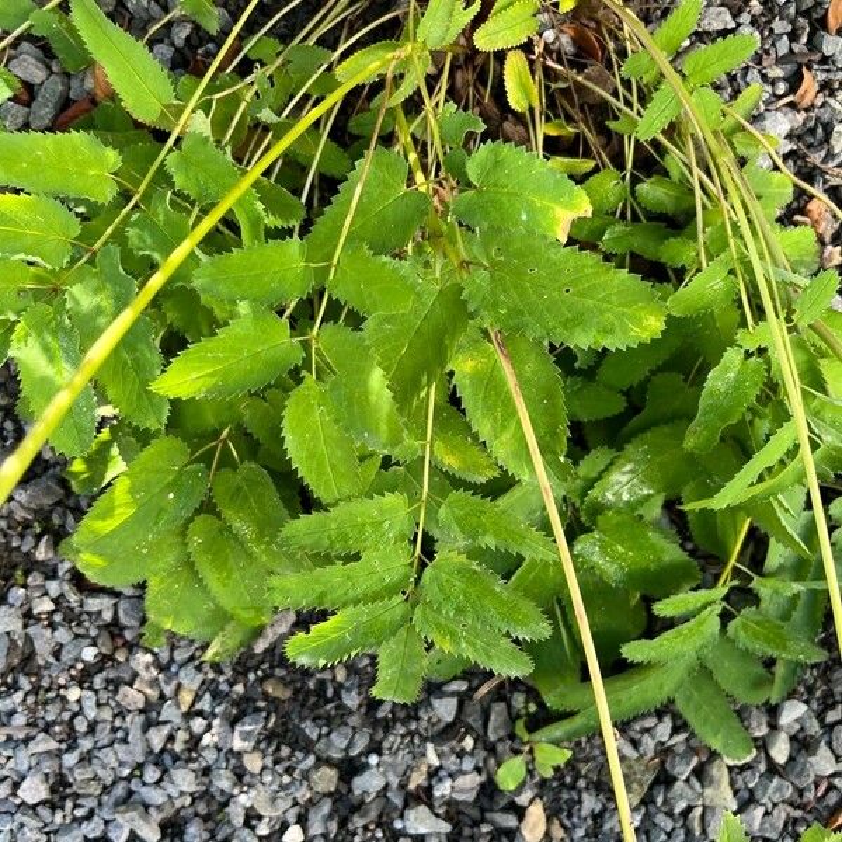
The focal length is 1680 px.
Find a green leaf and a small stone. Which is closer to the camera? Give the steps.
Green leaf: pixel (562, 295), depth: about 46.6 cm
Small stone: pixel (48, 103), depth: about 60.7 cm
Depths: 46.6 < 60.7
Answer: green leaf
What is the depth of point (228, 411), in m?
0.54
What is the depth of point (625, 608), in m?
0.59
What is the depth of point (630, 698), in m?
0.57
